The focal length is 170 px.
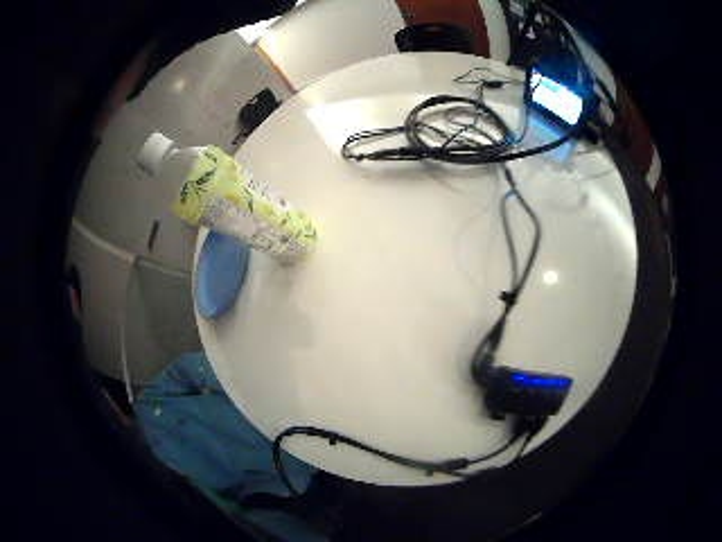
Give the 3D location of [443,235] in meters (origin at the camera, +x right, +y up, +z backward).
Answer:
(0.077, 0.025, -0.162)

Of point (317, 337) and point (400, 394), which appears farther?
point (317, 337)

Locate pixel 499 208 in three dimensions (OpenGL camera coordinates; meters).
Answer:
(0.141, 0.055, -0.146)

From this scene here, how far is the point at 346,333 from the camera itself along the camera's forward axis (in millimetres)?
170

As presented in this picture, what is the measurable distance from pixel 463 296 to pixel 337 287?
0.427ft

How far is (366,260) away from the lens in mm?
185

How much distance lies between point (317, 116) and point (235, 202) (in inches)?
16.64

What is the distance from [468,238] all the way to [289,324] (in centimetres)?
22.8

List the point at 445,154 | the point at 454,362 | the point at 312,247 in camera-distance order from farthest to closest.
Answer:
the point at 312,247
the point at 445,154
the point at 454,362

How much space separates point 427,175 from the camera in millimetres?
188

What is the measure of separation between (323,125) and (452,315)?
0.45m

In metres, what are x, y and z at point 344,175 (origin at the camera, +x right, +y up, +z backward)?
(-0.034, 0.130, -0.239)

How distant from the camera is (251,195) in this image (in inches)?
4.86

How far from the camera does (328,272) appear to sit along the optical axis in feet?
0.65

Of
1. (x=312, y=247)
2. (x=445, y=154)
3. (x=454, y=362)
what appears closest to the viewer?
(x=454, y=362)

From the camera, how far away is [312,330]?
0.606 ft

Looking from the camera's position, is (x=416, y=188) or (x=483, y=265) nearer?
(x=483, y=265)

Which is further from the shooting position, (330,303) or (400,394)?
(330,303)

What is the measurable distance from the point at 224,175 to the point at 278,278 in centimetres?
16.1

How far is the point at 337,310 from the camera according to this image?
18.1 cm

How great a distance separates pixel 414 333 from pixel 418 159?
189 millimetres

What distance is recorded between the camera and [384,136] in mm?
235

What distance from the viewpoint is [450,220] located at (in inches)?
6.45
